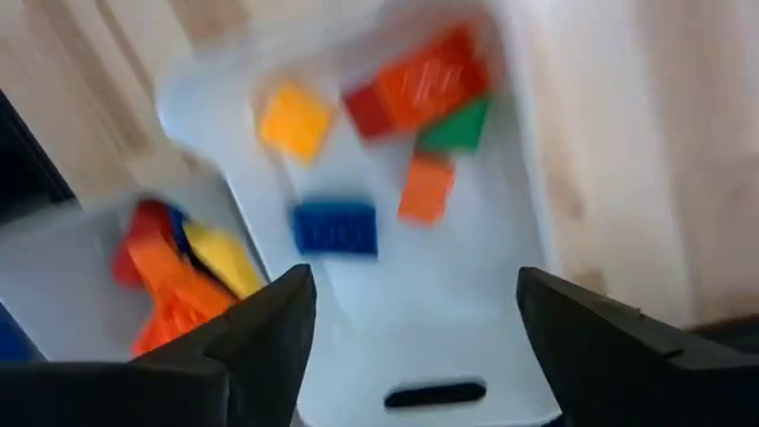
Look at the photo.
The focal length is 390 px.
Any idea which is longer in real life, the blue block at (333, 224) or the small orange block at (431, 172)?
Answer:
the blue block
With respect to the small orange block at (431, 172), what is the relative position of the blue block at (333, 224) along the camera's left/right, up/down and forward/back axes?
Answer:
53 mm left / 27 mm down / 28 mm forward
